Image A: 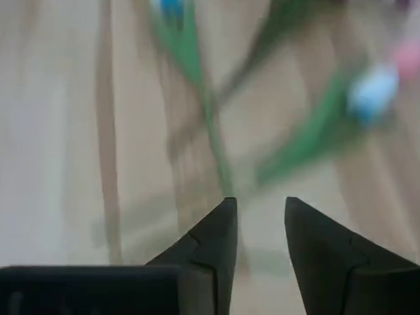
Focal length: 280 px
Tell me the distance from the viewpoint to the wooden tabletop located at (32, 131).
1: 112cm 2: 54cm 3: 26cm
3
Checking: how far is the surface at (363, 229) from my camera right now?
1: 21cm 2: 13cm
1
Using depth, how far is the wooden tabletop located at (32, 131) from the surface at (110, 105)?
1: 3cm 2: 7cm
2
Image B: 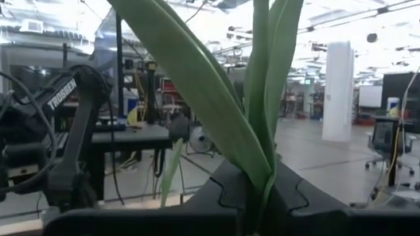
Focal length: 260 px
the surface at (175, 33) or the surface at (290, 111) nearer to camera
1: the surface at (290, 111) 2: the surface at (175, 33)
2
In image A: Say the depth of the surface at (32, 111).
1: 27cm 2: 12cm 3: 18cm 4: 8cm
1
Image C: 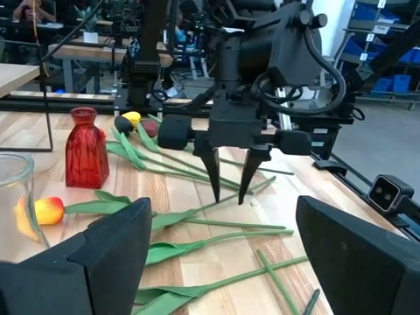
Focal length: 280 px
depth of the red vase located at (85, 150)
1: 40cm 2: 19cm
1
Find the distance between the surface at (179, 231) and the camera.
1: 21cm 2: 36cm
2
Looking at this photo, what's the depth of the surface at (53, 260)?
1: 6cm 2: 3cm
1
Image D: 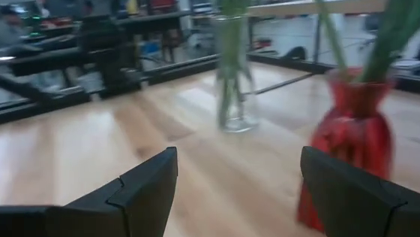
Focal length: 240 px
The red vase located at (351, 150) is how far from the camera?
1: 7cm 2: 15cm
2
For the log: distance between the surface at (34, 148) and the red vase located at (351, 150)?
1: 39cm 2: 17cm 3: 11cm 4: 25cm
1
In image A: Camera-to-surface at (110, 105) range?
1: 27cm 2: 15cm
1
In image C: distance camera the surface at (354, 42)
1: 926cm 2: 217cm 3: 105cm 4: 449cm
4
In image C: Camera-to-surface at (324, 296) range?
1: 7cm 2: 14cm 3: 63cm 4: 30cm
4
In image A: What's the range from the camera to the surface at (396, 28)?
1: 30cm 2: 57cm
1
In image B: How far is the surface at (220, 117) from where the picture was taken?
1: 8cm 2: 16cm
1
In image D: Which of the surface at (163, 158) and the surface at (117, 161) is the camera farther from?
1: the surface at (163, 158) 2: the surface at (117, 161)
2
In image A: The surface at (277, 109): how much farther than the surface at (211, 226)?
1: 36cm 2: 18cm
2
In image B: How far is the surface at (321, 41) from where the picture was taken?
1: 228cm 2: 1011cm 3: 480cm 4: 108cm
3
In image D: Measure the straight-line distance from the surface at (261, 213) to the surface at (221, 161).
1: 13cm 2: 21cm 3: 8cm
3
